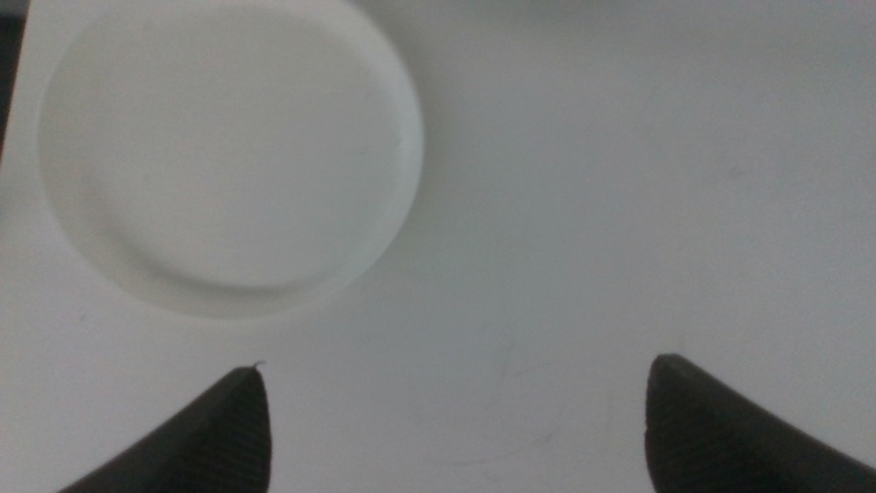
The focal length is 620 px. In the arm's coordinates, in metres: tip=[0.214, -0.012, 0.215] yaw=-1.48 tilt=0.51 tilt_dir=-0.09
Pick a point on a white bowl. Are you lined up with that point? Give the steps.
White bowl: pixel (225, 151)
Spot straight below the gripper: (412, 353)
Error right in the image ≈ -0.093 m
Error up in the image ≈ 0.108 m
Image right, in the arm's axes = (cos(yaw), sin(yaw)) = (cos(-1.48), sin(-1.48)) = (0.091, -0.996)
Image up, in the arm's axes = (-sin(yaw), cos(yaw)) = (0.996, 0.091)
Move = error right × image right + error up × image up = -0.093 × (0.091, -0.996) + 0.108 × (0.996, 0.091) = (0.099, 0.102) m
Target = tip + move = (0.214, -0.012) + (0.099, 0.102) = (0.313, 0.090) m
Length of the move = √(0.099² + 0.102²) = 0.142 m
Lined up (within 0.02 m)? 0.142 ≥ 0.02, so no
